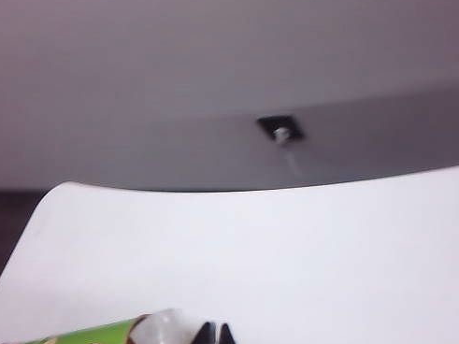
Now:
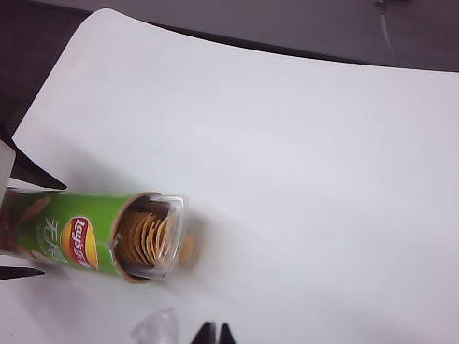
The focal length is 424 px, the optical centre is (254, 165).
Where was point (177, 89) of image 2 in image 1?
[145, 232]
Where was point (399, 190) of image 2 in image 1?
[333, 264]
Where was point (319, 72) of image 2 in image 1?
[257, 197]
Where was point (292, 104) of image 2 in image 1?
[243, 223]
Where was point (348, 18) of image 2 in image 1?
[260, 158]
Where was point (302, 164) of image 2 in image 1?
[261, 264]
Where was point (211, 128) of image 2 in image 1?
[182, 255]
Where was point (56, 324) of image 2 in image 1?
out of view
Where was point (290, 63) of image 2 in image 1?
[234, 195]
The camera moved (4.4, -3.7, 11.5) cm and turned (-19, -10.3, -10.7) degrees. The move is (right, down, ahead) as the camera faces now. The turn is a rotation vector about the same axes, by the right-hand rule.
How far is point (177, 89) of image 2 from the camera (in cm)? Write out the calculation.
Same point in image 1: (145, 232)
Lens distortion: small
Without the rotation = (145, 232) rotated by (19, 10.3, 10.7) degrees = (226, 77)
Parallax in x = 226 − 177 = 49 px
Pixels from centre = 226 − 254 = -28 px
Depth = (focal length × move right − pixels from centre × move ahead) / parallax = (424 × 4.4 − (-28) × 11.5) / 49 = (1865.6 − (-322)) / 49 = 2187.6 / 49 = 44.6 cm
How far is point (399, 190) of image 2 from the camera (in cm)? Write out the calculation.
Same point in image 1: (333, 264)
Lens distortion: small
Without the rotation = (333, 264) rotated by (19, 10.3, 10.7) degrees = (405, 144)
Parallax in y = 144 − 190 = -46 px
Pixels from centre = 144 − 165 = -21 px
Depth = (focal length × move down − pixels from centre × move ahead) / parallax = (424 × (-3.7) − (-21) × 11.5) / (-46) = (-1568.8 − (-241.5)) / (-46) = -1327.3 / (-46) = 28.9 cm
